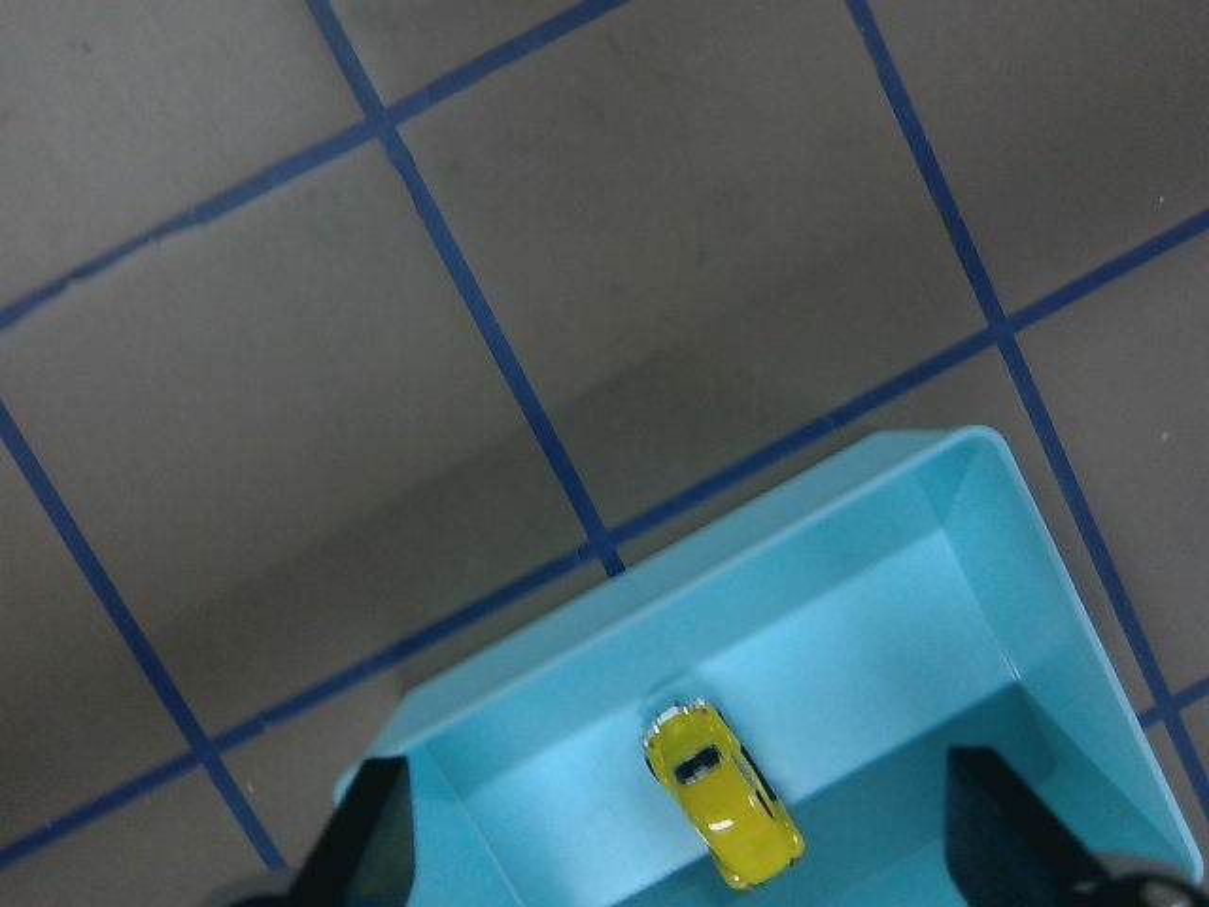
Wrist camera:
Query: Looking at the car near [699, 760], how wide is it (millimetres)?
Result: 43 millimetres.
